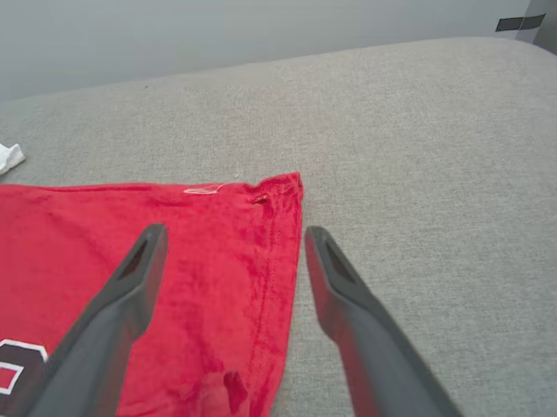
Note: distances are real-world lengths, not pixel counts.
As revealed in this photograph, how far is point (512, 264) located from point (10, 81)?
87.7 cm

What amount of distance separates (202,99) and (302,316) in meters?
0.26

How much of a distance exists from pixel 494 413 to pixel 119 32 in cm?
69.2

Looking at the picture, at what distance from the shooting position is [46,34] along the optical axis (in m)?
0.57

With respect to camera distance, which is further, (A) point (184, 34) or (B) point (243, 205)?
(A) point (184, 34)

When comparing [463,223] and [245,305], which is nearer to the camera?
[245,305]

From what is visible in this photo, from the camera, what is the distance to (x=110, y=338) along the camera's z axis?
6.6cm

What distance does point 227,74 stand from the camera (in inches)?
16.05

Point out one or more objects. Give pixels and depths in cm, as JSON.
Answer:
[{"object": "hem", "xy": [283, 268], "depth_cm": 22.0}]

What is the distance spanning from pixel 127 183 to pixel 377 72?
0.28 meters

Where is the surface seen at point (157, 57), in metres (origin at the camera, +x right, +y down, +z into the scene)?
(-0.225, -0.285, 0.615)

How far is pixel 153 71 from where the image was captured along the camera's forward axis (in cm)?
63.7

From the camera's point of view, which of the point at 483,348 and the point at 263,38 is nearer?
the point at 483,348

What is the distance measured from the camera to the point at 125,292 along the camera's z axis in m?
0.07

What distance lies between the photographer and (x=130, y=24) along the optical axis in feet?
1.86

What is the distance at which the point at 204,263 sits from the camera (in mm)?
225

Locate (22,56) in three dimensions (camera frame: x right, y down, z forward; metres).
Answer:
(-0.507, -0.305, 0.604)

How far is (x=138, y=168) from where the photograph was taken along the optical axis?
0.29m
